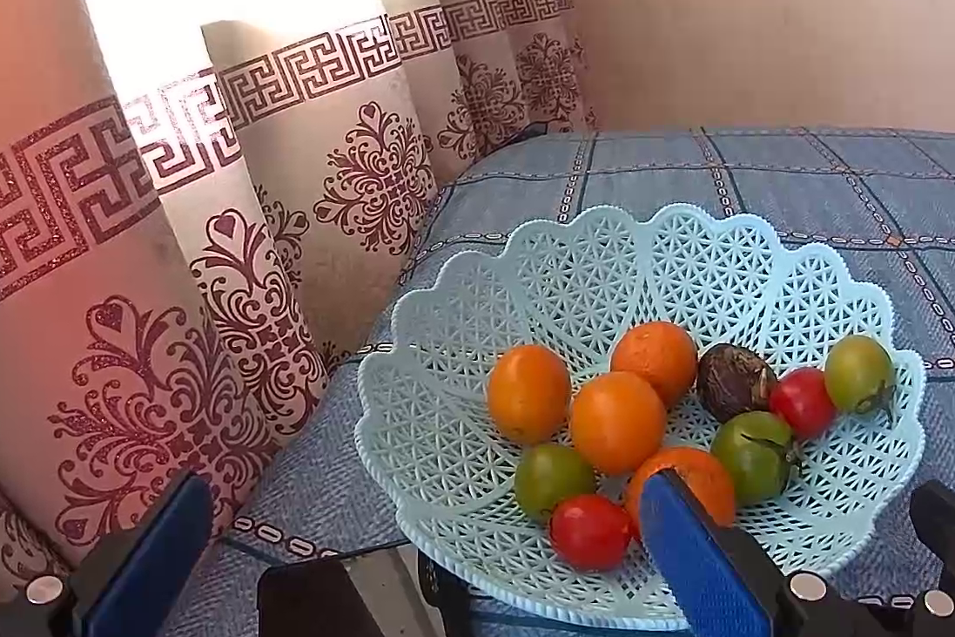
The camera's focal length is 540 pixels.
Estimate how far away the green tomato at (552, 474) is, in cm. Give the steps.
True size ~ 2.7 cm
Opposite edges: (516, 498), (582, 456)
Apparent size = sqrt((582 - 516)**2 + (498 - 456)**2) = 78 px
Distance from the camera = focal length * true size / apparent size = 540 * 2.7 / 78 = 18.7 cm
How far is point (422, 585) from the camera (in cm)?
17.4
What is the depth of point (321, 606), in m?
0.173
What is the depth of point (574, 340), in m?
0.258
